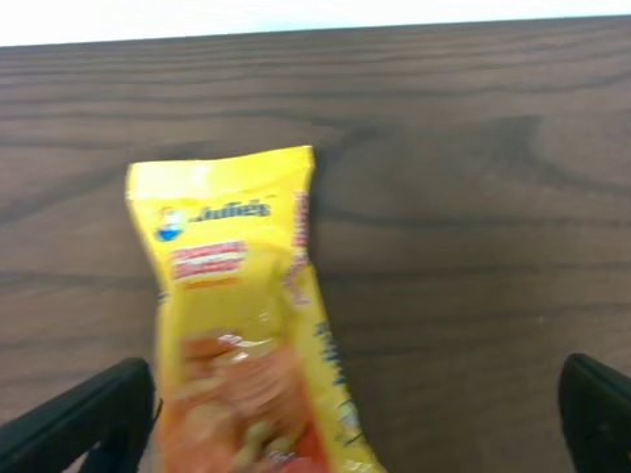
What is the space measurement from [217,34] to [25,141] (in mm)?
97

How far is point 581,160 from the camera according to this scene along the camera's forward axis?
17.8 centimetres

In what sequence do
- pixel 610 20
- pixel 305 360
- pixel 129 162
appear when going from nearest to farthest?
pixel 305 360 < pixel 129 162 < pixel 610 20

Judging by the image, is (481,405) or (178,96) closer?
(481,405)

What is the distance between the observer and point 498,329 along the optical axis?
0.149 metres

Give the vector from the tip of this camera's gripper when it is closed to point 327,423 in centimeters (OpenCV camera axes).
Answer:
(-0.4, 1.8, 2.4)

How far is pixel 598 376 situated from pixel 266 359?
0.277 feet

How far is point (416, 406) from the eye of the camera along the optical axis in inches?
5.47

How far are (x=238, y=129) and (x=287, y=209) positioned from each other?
0.058 metres

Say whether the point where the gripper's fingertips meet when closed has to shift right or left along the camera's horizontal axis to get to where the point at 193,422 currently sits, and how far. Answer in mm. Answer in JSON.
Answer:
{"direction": "left", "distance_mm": 41}

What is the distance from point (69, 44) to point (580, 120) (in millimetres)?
243

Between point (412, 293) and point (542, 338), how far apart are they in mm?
49

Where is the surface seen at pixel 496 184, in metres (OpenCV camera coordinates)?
(0.076, -0.022, 0.174)

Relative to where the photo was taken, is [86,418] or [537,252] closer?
[86,418]

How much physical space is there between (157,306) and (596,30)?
0.251 m

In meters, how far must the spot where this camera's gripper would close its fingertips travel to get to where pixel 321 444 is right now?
0.031

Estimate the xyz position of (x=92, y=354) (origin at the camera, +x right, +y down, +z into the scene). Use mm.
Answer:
(-74, 39, 149)

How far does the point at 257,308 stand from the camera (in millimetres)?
132

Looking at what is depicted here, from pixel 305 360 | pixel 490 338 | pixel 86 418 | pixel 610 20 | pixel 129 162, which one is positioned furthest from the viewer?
pixel 610 20

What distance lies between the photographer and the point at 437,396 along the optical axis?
0.460 ft

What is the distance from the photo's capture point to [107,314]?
0.506ft

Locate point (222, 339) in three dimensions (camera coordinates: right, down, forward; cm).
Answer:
(-2.7, 3.0, 12.7)

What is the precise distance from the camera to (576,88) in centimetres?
19.6

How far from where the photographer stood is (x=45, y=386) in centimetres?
14.5

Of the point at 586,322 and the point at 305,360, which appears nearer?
the point at 305,360

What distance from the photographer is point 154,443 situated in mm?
136

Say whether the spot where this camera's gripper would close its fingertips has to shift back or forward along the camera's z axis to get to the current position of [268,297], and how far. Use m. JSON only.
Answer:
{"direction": "forward", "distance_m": 0.040}
